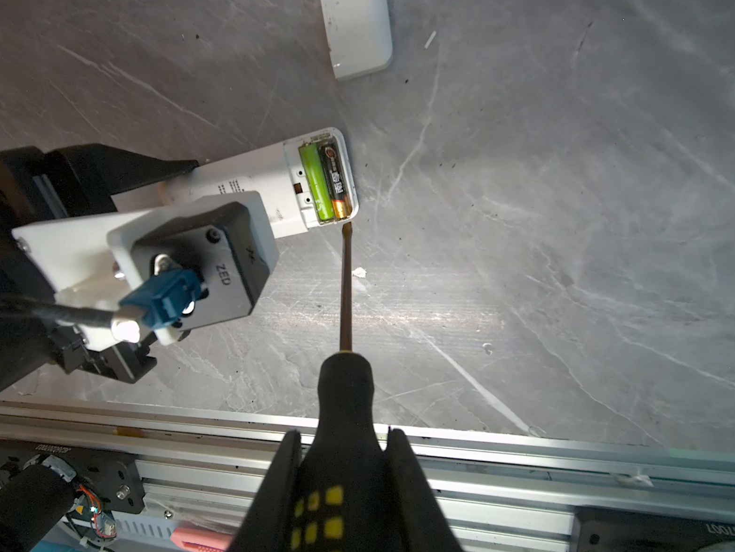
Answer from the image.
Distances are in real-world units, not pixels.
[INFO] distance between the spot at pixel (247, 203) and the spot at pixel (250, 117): 12.0 cm.
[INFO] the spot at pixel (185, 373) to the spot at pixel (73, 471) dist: 20.5 cm.
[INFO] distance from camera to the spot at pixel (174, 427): 30.4 cm.
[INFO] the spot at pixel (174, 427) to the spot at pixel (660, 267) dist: 40.3 cm.
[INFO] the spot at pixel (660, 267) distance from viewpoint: 20.0 cm.
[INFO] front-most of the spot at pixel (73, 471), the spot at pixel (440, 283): The spot at pixel (440, 283).
